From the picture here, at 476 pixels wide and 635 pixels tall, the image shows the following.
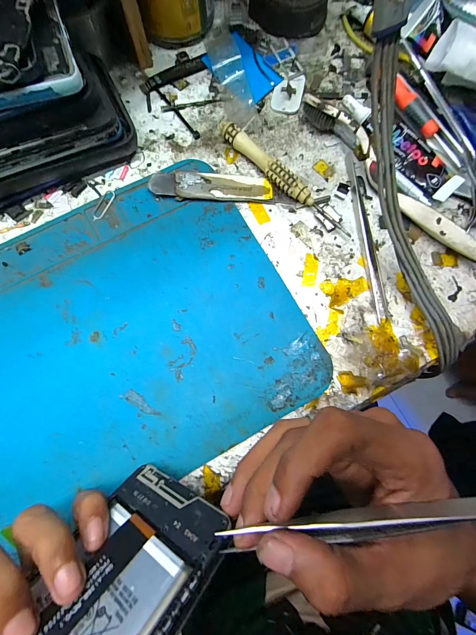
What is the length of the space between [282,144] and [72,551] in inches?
11.07

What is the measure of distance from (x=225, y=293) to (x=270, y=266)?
3.9cm

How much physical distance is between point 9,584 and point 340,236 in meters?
0.251

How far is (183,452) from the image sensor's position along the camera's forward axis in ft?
0.580

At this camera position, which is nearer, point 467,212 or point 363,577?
point 363,577

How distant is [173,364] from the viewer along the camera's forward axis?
187 millimetres

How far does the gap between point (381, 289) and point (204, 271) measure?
0.126m

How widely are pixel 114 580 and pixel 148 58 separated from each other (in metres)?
0.345

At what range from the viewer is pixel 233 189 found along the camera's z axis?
0.212m

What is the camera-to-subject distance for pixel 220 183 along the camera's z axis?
0.212m

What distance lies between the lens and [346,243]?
21.0cm

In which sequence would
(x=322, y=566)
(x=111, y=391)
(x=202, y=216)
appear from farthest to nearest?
(x=202, y=216) > (x=111, y=391) > (x=322, y=566)

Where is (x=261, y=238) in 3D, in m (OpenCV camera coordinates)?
(0.018, -0.058, 0.209)

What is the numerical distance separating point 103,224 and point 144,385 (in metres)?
0.121

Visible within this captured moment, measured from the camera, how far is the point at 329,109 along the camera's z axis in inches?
8.24

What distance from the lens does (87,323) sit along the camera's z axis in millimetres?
193

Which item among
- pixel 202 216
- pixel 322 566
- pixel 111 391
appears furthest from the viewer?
pixel 202 216

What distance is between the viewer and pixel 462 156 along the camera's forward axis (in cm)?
22.1

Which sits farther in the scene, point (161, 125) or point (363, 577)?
point (161, 125)

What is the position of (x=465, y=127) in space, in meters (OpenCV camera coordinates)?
(0.179, -0.149, 0.222)

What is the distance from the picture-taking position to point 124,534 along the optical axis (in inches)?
5.25

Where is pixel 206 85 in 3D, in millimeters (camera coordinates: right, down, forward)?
(-26, -193, 236)

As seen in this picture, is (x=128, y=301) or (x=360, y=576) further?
(x=128, y=301)
